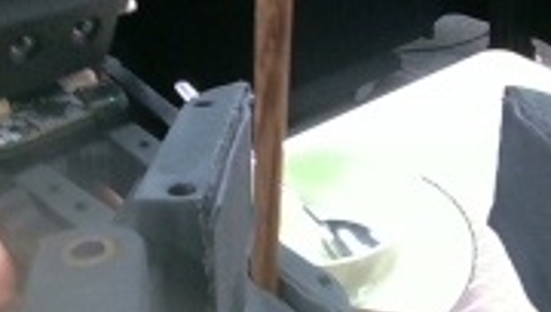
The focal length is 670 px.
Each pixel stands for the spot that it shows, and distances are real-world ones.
How much is the distance from the spot at pixel x=310, y=38 to the spot at pixel x=427, y=151?

43.6 in.

Need to know the nearer one: the spot at pixel x=310, y=38 or the spot at pixel x=427, y=151.

The spot at pixel x=427, y=151.

How far back from the spot at pixel x=326, y=286 is the spot at pixel x=350, y=169 along the optical axis?

11.4 in.

closer one? the spot at pixel x=326, y=243 / the spot at pixel x=482, y=178

The spot at pixel x=326, y=243.

distance camera the spot at pixel x=368, y=209

17.9 in.

how far between the spot at pixel x=326, y=243 and the spot at pixel x=350, y=169

2.1 in.

